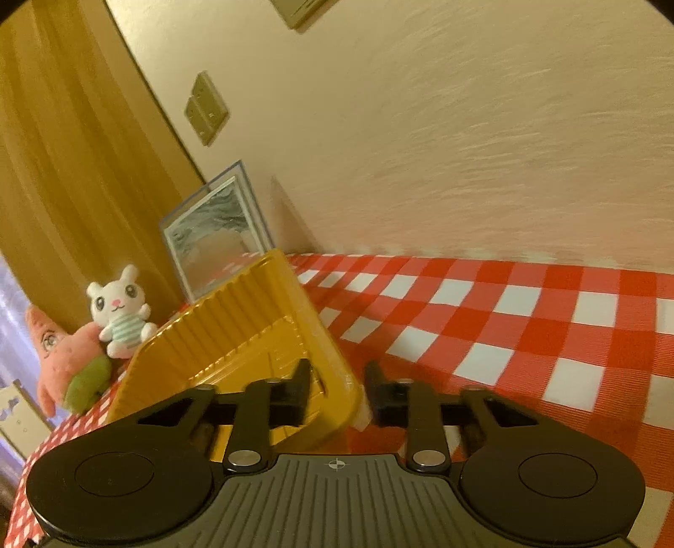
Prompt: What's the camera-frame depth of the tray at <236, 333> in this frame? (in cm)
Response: The depth is 31.8 cm.

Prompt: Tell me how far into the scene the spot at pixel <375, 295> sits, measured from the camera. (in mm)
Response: Roughly 280 mm.

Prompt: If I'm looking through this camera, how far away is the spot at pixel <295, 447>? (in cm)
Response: Roughly 8.9 cm.

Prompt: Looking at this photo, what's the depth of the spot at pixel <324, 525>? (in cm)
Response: Estimated at 3.9 cm.

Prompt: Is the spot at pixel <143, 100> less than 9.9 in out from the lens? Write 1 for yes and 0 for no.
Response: 0

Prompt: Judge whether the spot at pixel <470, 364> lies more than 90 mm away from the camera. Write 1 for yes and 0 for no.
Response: 1

